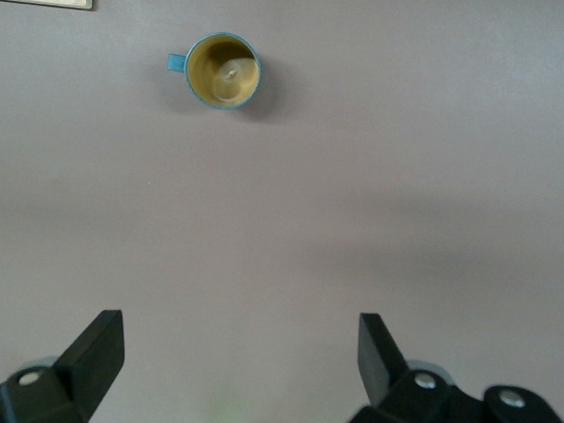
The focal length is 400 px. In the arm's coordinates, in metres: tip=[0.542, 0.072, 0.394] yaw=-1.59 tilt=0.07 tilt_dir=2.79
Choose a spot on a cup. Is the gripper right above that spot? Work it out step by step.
Cup: pixel (221, 65)
Where the gripper would land: (266, 167)
Offset right in the picture ≈ -0.058 m
Offset up in the picture ≈ 0.136 m
Picture right, in the arm's axes = (cos(yaw), sin(yaw)) = (cos(-1.59), sin(-1.59)) = (-0.019, -1.000)
Picture up, in the arm's axes = (-sin(yaw), cos(yaw)) = (1.000, -0.019)
Move = offset right * picture right + offset up * picture up = -0.058 * (-0.019, -1.000) + 0.136 * (1.000, -0.019) = (0.137, 0.055) m
Target = tip + move = (0.542, 0.072) + (0.137, 0.055) = (0.679, 0.127) m
Length of the move = sqrt(0.137^2 + 0.055^2) = 0.148 m
Lined up (within 0.02 m)? 0.148 >= 0.02, so no
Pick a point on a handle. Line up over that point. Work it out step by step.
Handle: pixel (175, 60)
Where the gripper would land: (266, 167)
Offset right in the picture ≈ -0.098 m
Offset up in the picture ≈ 0.135 m
Picture right, in the arm's axes = (cos(yaw), sin(yaw)) = (cos(-1.59), sin(-1.59)) = (-0.019, -1.000)
Picture up, in the arm's axes = (-sin(yaw), cos(yaw)) = (1.000, -0.019)
Move = offset right * picture right + offset up * picture up = -0.098 * (-0.019, -1.000) + 0.135 * (1.000, -0.019) = (0.137, 0.095) m
Target = tip + move = (0.542, 0.072) + (0.137, 0.095) = (0.679, 0.167) m
Length of the move = sqrt(0.137^2 + 0.095^2) = 0.167 m
Lined up to begin with (within 0.02 m)? 0.167 >= 0.02, so no
